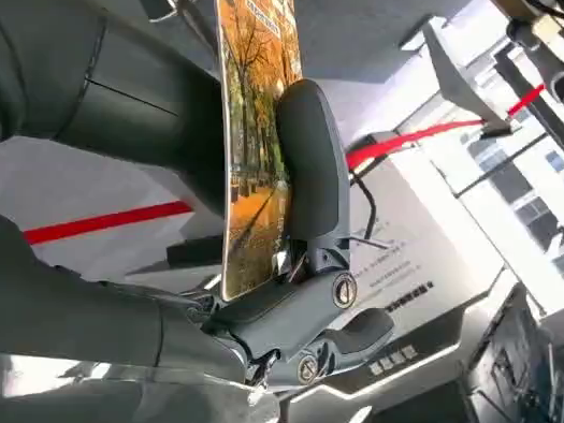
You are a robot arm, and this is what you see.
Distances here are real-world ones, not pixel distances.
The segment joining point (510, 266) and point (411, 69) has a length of 9 feet.
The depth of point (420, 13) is 10 feet.
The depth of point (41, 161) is 7 feet.
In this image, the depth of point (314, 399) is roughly 18 feet.
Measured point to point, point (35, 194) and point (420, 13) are 9 feet apart.
